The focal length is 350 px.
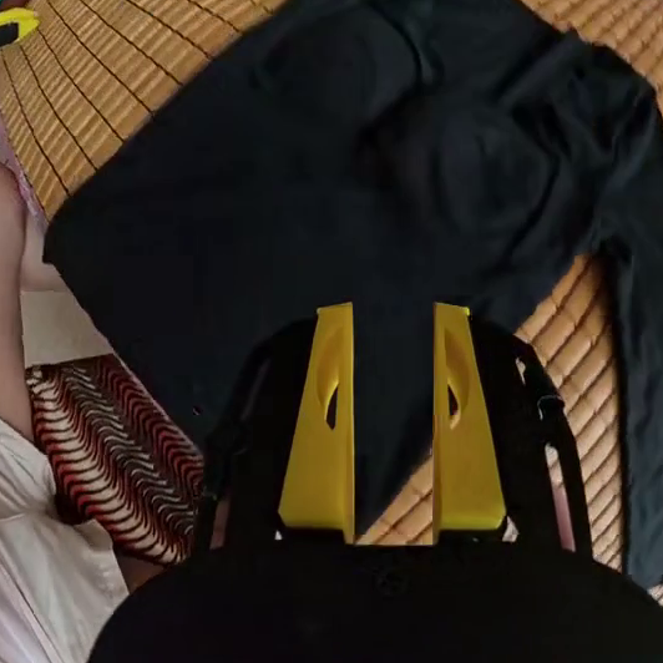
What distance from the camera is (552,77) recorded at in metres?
0.232

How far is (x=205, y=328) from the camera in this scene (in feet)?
0.915

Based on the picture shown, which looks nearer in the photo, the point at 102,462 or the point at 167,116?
the point at 167,116

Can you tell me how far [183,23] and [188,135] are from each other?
16.0 cm

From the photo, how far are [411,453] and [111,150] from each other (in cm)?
39.6

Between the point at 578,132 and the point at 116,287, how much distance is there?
438 millimetres

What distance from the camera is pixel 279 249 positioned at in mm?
265

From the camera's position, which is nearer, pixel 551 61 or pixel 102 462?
pixel 551 61

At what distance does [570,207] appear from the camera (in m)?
0.232

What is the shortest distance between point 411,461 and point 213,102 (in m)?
0.348

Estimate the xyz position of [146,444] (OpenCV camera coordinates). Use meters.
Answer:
(-0.255, 0.153, 0.438)

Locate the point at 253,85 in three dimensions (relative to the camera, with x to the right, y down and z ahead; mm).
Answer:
(-76, -210, 258)

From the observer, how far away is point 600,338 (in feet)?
0.804

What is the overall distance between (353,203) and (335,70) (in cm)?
12.1

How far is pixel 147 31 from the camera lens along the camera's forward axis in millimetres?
280

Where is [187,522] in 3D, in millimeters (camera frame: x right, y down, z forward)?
(-189, 241, 397)

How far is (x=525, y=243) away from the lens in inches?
9.43

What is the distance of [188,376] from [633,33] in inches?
24.25

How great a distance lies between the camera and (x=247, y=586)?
4.8 cm

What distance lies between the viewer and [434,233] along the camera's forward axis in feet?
0.806
